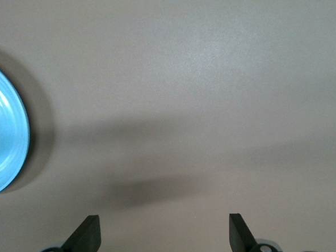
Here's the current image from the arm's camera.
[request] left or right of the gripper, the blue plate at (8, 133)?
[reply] Left
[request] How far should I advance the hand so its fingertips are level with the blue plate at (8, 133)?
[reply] 12 centimetres
